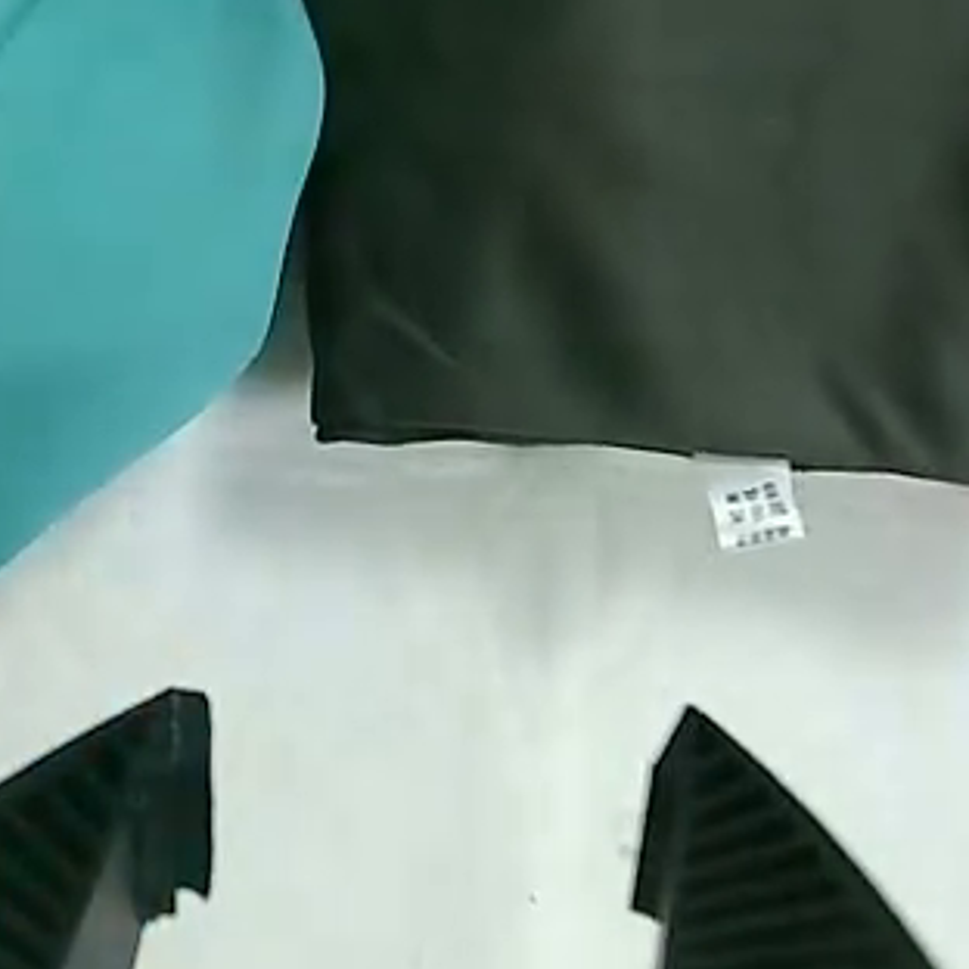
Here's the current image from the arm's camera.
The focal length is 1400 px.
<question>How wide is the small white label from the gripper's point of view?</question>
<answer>1.3 cm</answer>
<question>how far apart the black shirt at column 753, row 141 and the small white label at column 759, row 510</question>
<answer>5.7 cm</answer>
